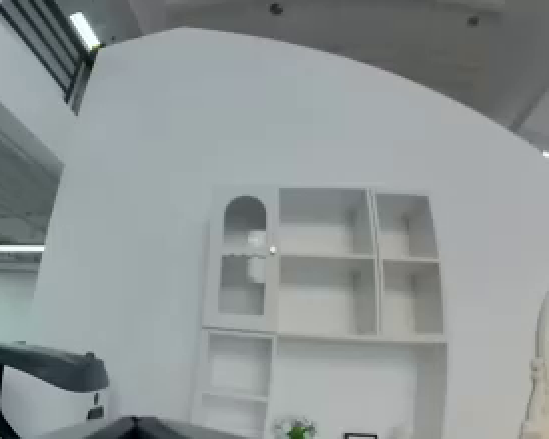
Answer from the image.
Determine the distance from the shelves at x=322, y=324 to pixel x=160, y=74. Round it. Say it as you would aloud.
one hundred ninety-nine centimetres
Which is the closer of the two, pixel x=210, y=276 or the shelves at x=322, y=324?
pixel x=210, y=276
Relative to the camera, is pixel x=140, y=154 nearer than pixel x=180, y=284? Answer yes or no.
no
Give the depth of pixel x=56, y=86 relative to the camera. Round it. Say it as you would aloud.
one hundred eighty-four centimetres
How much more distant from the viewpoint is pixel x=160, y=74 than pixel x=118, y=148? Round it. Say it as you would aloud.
thirty centimetres
